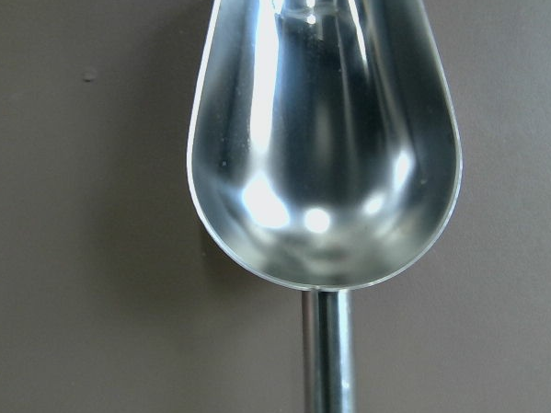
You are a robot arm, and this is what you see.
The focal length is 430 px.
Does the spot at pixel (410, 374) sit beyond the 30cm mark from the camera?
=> No
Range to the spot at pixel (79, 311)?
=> Close to 19.7cm.
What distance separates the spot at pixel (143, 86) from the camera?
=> About 19.1cm.
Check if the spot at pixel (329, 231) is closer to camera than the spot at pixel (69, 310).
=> Yes
